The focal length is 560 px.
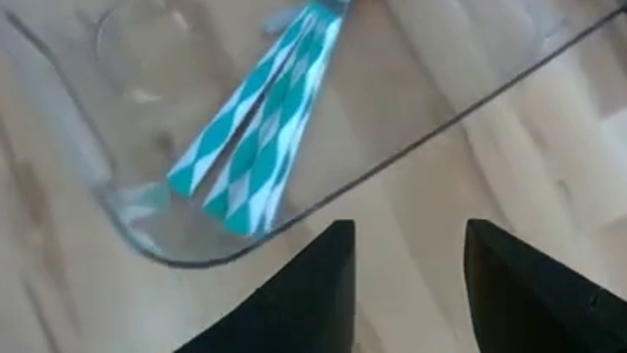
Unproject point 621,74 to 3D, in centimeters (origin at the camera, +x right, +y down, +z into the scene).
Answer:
(18.1, -6.0, 31.0)

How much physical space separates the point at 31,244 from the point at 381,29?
0.686 ft

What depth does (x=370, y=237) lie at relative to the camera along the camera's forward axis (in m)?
0.29

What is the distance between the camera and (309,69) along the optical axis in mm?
278

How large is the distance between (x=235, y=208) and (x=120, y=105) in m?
0.09

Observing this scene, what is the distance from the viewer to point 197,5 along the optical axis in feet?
1.01

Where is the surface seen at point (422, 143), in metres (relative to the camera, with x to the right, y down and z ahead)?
(0.060, -0.018, 0.299)

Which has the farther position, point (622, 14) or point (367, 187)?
point (622, 14)

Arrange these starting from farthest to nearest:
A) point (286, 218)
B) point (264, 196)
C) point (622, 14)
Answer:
point (622, 14)
point (286, 218)
point (264, 196)

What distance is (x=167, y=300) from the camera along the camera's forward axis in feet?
0.93

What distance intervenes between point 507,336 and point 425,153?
0.723 ft

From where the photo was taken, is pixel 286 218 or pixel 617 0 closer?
pixel 286 218

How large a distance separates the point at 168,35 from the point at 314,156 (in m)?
0.10

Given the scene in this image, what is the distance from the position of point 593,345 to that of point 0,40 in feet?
1.05

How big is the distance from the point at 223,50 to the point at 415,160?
4.68 inches

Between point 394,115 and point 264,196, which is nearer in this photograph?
point 264,196

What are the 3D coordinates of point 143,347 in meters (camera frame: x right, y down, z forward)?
(-0.080, 0.081, 0.278)

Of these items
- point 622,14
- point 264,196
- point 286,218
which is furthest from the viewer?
point 622,14

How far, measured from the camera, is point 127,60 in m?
0.30

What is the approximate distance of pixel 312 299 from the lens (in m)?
0.07

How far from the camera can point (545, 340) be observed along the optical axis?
0.07m

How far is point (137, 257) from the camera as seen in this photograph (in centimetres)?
28.5

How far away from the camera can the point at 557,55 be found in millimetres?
310
